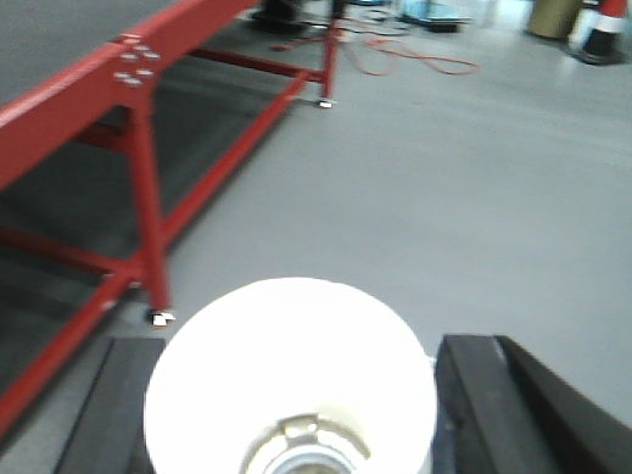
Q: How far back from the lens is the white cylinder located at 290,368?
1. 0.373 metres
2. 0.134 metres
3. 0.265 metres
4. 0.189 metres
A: 2.
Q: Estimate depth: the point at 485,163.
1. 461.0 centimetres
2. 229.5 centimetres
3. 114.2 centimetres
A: 2.
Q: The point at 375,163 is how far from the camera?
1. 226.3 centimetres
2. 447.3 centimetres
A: 1.
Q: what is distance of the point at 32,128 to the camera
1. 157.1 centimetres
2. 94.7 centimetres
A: 2.
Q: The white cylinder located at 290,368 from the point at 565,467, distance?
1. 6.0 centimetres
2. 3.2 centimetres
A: 1.
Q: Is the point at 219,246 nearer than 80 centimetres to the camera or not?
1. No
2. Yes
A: 1.
